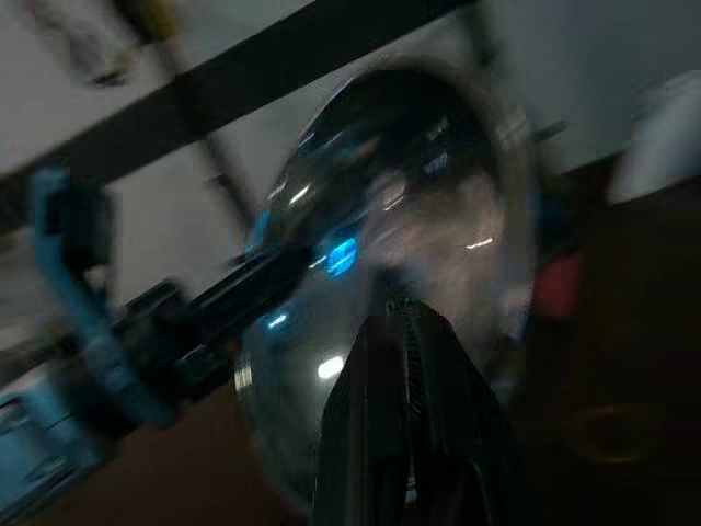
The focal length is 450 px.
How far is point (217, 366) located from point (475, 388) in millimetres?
154

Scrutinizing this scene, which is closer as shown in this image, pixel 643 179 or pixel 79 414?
pixel 79 414

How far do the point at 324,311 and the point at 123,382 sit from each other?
0.317 ft

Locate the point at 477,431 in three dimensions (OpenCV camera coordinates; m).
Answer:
(0.020, 0.027, 0.068)

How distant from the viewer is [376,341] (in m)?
0.09

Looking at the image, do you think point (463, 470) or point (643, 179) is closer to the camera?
point (463, 470)

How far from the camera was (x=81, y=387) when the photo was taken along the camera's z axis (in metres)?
0.18

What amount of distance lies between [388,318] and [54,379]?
6.07 inches

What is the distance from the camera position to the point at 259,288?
0.22m

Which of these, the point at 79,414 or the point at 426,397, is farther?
the point at 79,414

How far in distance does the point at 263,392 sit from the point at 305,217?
0.10 meters

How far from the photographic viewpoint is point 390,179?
215 mm

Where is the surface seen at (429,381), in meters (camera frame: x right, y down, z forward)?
(0.014, 0.021, 0.074)

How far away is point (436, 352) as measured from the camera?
8.1cm

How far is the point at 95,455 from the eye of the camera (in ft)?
0.58

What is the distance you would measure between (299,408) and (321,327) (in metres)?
0.04

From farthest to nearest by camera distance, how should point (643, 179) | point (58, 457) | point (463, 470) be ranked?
point (643, 179), point (58, 457), point (463, 470)

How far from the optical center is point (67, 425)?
0.572ft

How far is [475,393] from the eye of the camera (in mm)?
74

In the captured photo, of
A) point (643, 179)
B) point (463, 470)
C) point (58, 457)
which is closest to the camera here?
point (463, 470)

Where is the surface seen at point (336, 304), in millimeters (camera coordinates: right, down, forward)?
(-6, 24, 227)

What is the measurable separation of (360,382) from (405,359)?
0.40 inches

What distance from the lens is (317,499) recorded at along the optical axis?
6.3 centimetres
